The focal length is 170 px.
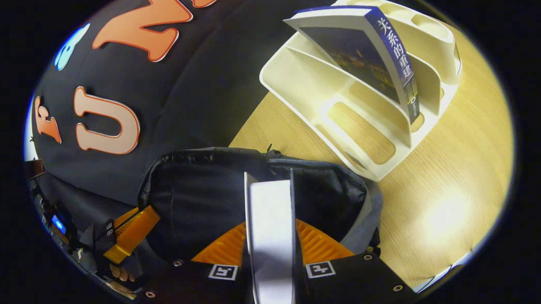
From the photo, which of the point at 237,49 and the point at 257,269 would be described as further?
the point at 237,49

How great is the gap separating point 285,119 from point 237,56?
10.94 inches

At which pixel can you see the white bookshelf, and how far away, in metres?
(306,83), 0.299 metres

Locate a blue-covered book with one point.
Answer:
(362, 62)

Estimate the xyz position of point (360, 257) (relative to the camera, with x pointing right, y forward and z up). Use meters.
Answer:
(0.052, 0.065, -0.069)

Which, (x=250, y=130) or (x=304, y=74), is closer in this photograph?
(x=304, y=74)

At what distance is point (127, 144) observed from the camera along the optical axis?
1.502 ft

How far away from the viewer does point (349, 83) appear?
1.039 feet

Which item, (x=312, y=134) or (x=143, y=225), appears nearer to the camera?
(x=143, y=225)

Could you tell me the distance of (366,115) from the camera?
28.4 centimetres

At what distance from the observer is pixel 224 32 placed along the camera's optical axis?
344mm

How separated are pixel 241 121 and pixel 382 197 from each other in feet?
1.834

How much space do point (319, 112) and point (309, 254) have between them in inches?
13.28

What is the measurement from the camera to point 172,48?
12.21 inches

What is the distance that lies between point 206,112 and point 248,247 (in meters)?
0.535

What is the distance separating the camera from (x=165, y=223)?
17.7 cm

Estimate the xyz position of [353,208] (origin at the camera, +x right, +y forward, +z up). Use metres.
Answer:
(0.145, 0.245, -0.110)

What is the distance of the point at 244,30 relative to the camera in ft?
1.180

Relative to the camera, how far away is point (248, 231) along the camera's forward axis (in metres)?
0.112
